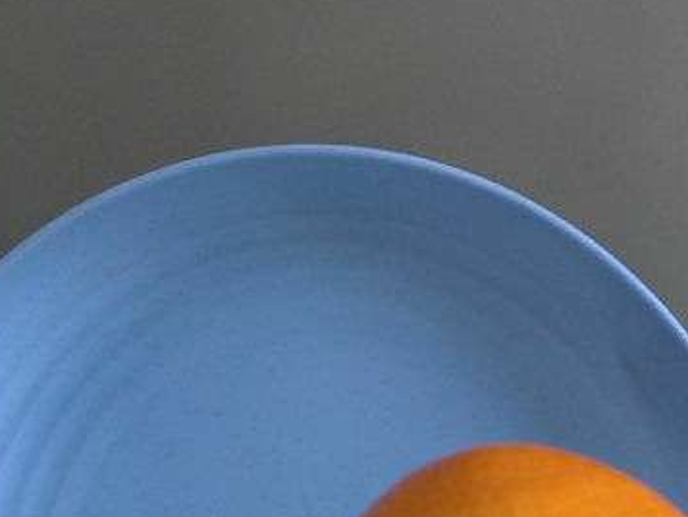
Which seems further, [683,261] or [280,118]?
[280,118]

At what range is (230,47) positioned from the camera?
0.846 ft

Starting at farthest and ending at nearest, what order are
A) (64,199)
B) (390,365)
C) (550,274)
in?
1. (64,199)
2. (390,365)
3. (550,274)

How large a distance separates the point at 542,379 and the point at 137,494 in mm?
112

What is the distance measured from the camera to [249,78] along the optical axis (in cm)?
25.6

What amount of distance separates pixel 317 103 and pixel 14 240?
0.094 meters

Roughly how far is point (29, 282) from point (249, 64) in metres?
0.083

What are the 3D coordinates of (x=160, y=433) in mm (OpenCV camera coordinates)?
(-48, 46, 250)

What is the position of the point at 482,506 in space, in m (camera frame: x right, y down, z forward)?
(0.021, 0.037, 0.136)

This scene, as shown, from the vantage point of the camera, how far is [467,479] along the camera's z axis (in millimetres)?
142

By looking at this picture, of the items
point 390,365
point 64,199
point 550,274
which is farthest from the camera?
point 64,199

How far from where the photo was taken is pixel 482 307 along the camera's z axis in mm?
234

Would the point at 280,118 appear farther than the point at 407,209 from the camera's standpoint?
Yes

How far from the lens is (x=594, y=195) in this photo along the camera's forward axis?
23.8 cm

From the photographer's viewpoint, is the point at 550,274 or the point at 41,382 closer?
the point at 550,274

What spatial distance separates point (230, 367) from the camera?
0.248 meters

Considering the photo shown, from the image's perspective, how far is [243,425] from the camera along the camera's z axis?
9.70 inches

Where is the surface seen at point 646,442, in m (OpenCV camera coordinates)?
(0.076, 0.046, 0.220)

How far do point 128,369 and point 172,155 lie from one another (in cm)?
6.0

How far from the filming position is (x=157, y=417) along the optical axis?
0.820 feet

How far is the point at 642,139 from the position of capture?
237 millimetres

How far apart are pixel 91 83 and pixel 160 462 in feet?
0.355

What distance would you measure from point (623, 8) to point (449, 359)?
0.109 meters
